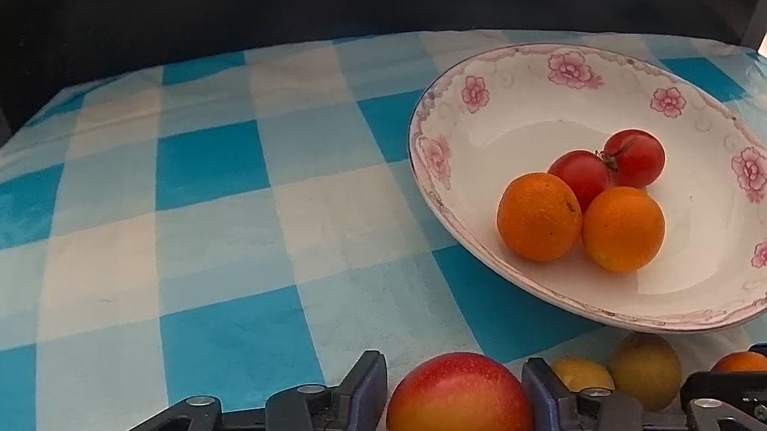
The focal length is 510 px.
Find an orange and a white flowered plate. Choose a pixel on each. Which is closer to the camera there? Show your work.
Orange: at (539, 217), depth ≈ 18.1 cm
White flowered plate: at (505, 113), depth ≈ 25.2 cm
Compare the depths: 18.1 < 25.2
Closer to the camera: orange
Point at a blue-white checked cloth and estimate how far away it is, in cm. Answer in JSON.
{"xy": [225, 226], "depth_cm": 20.0}
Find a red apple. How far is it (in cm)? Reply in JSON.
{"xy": [459, 417], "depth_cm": 11.6}
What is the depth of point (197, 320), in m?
0.169
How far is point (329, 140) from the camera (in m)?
0.244
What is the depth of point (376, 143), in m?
0.246
